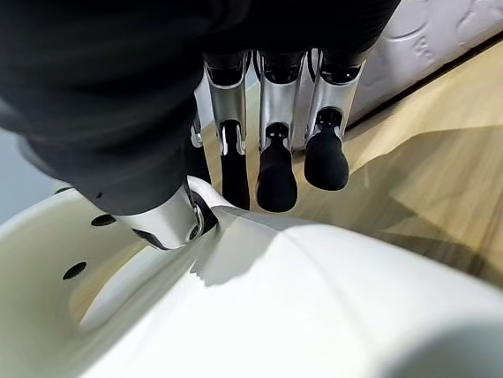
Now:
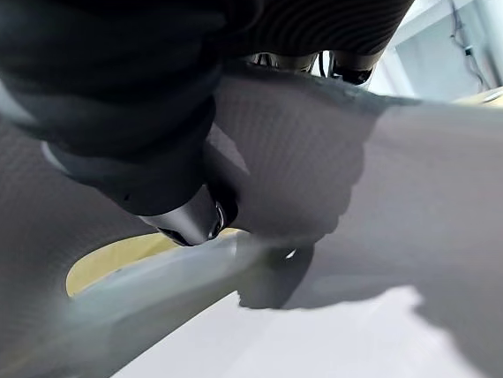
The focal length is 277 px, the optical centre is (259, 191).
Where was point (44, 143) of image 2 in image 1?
on the gripper
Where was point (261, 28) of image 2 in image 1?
on the gripper
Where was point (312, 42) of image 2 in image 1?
on the gripper
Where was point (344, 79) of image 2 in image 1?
on the gripper
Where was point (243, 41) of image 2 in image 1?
on the gripper
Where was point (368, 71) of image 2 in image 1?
on the gripper
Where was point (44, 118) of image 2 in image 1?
on the gripper
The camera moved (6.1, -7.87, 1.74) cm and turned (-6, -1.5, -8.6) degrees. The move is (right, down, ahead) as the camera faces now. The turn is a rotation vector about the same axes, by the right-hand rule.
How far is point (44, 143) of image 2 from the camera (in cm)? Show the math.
In image 1: it moves with the camera, so can't triangulate
Depth by eye ~ 5.9 cm
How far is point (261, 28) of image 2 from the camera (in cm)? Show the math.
In image 1: it moves with the camera, so can't triangulate
Depth by eye ~ 7.1 cm
